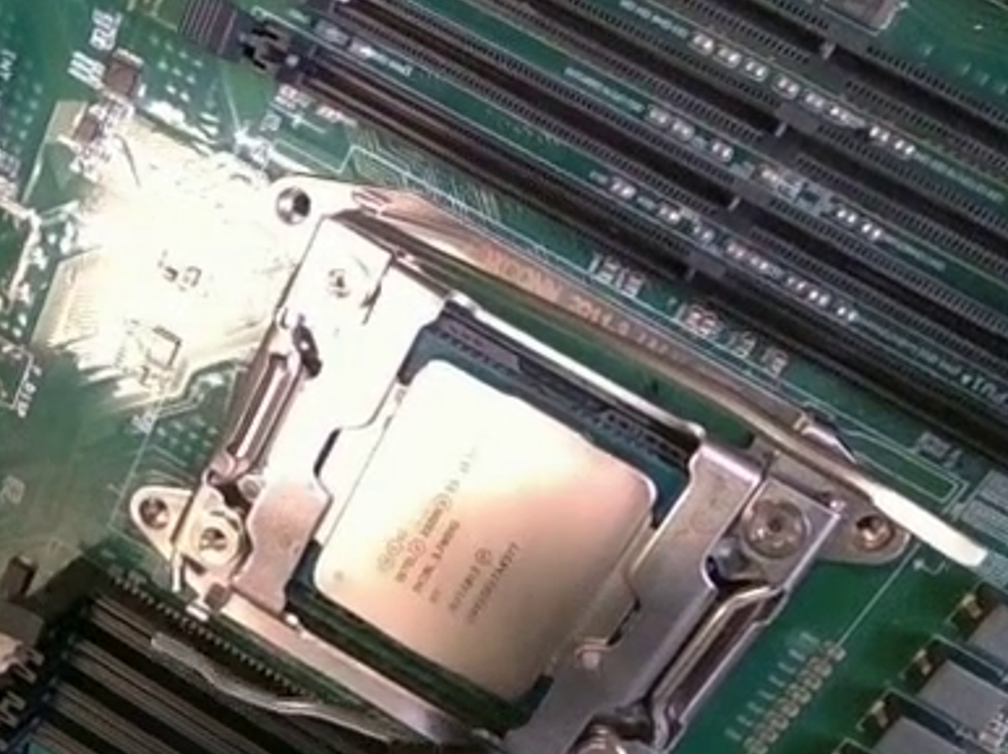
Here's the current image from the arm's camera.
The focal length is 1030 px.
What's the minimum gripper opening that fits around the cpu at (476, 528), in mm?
About 39 mm
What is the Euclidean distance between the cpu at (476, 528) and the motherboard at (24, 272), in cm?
About 8.3 cm
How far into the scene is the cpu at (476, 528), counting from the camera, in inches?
About 5.8 in
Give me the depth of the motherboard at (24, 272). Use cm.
About 16.5 cm
